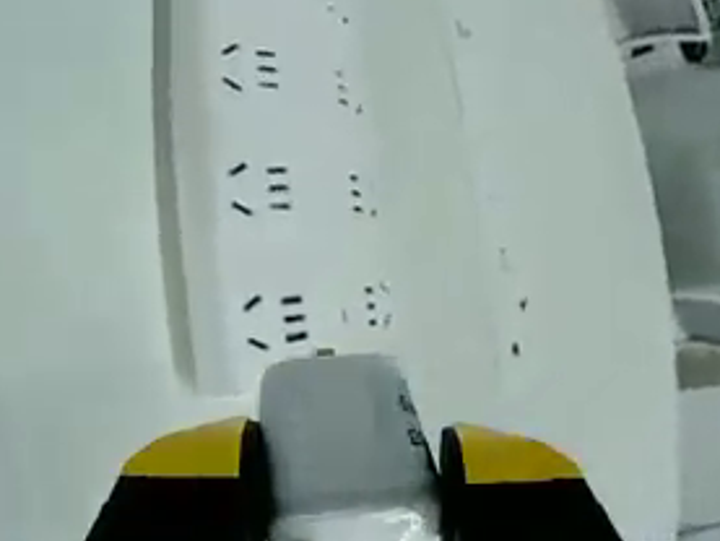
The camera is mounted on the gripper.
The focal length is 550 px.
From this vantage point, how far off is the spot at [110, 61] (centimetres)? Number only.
17.1

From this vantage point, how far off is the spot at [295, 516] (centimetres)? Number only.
9.3

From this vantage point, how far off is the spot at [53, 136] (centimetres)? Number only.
15.4

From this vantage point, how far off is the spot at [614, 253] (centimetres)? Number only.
57.4

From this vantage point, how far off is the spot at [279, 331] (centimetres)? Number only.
18.1

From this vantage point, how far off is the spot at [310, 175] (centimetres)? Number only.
19.7

